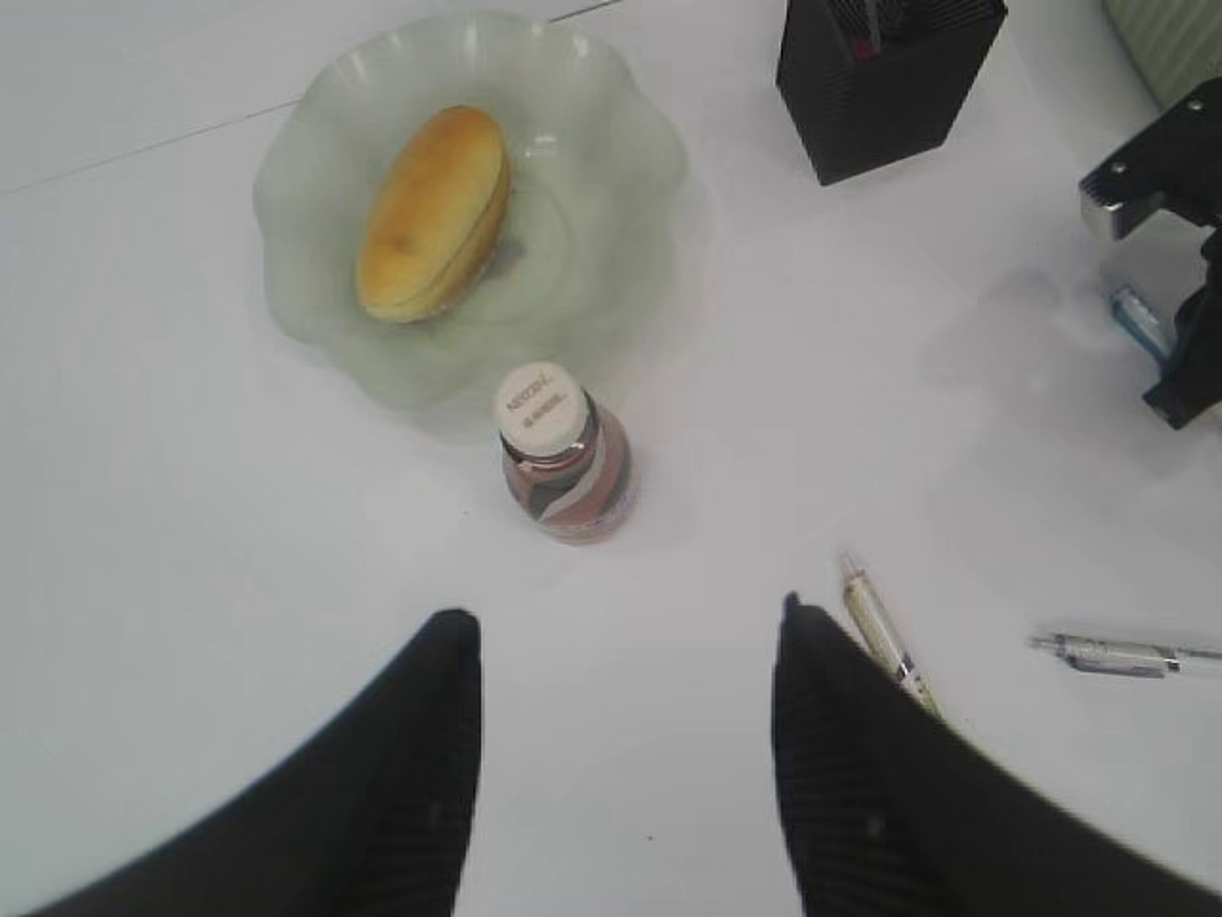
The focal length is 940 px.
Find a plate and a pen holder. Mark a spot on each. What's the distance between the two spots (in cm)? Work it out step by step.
Plate: pixel (566, 291), depth ≈ 51.1 cm
Pen holder: pixel (867, 106), depth ≈ 45.2 cm
Difference in the image plane ≈ 16.8 cm
Depth difference = 51.1 − 45.2 = 5.9 cm
Straight-line distance = √(difference in the image plane² + depth difference²) = √(16.8² + 5.9²) = 17.8 cm
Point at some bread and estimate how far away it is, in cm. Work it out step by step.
Pixel: (440, 209)
Edges: (389, 319), (487, 114)
Size in the image = √((487 − 389)² + (319 − 114)²) = 227 px
True size ≈ 11.6 cm
Distance from the camera = focal length × true size / size in the image = 940 × 11.6 / 227 = 48.0 cm
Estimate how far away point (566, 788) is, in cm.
44.9
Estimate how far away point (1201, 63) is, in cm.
46.1
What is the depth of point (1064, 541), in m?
0.462
